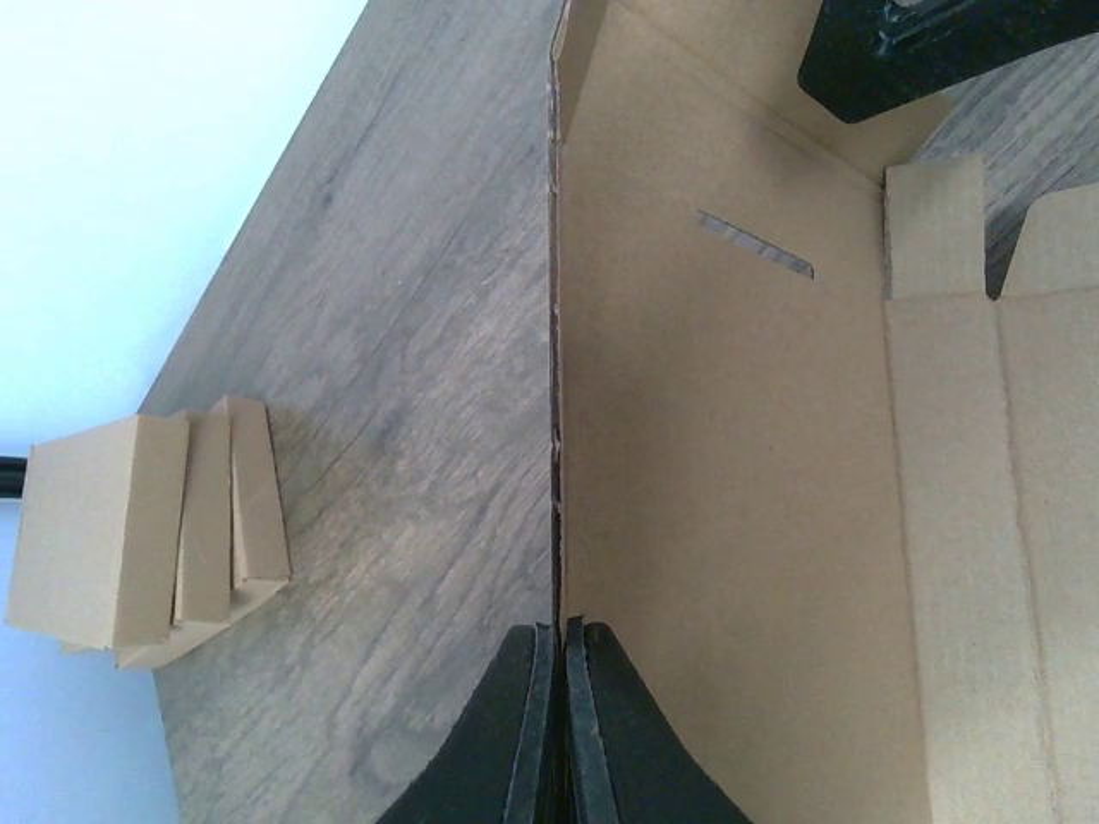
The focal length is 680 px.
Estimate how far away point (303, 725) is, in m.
0.407
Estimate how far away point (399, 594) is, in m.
0.367
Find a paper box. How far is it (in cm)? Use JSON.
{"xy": [93, 575], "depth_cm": 39.0}
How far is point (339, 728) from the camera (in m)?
0.384
